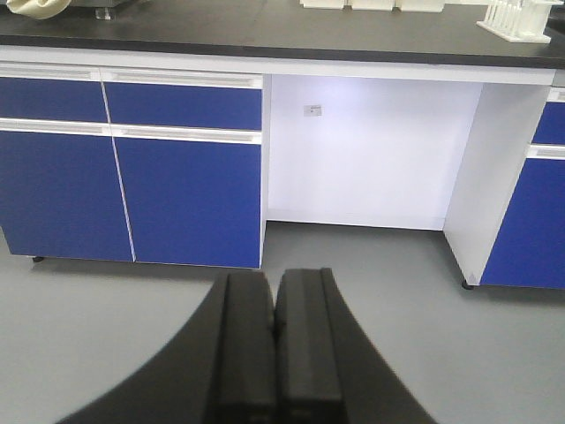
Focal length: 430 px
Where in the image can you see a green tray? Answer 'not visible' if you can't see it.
not visible
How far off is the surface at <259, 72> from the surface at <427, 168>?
0.76 meters.
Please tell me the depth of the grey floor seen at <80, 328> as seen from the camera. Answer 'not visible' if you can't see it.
1.19 meters.
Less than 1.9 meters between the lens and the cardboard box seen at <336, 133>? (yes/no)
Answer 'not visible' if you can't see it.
not visible
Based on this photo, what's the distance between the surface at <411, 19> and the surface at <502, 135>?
0.43 meters.
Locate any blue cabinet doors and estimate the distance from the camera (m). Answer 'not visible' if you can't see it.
<190, 199>, 1.21 meters
